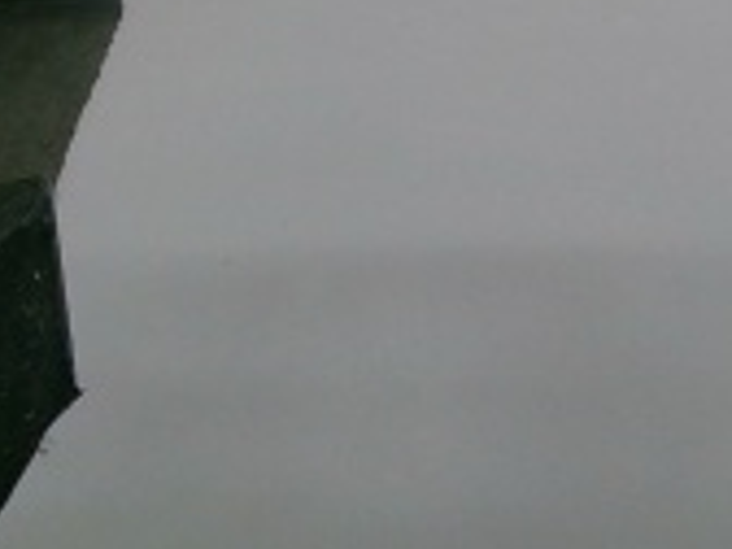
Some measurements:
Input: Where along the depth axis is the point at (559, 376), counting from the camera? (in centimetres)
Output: Its depth is about 15.7 centimetres.
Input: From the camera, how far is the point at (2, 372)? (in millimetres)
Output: 85 millimetres, roughly.
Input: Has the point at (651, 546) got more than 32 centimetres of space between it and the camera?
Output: No
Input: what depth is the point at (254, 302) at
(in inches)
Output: The point at (254, 302) sits about 6.8 inches away.
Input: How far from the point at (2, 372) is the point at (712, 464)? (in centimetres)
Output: I get 10.5 centimetres.
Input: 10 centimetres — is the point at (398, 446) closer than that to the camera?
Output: No
